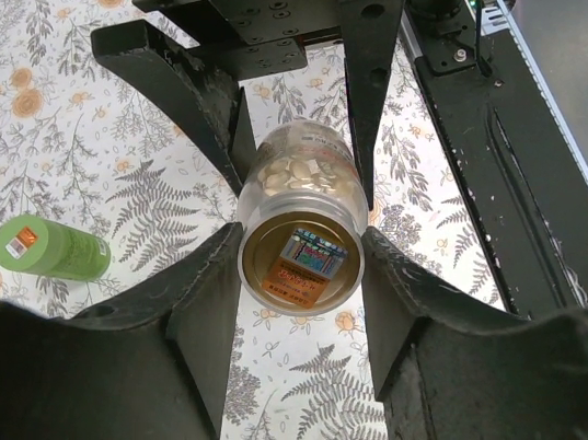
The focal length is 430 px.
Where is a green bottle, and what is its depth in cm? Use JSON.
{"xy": [33, 245], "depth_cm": 36.3}
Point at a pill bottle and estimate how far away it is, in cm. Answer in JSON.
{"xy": [302, 205], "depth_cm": 13.0}
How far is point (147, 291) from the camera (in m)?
0.09
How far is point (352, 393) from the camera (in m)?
0.40
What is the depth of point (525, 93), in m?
0.48
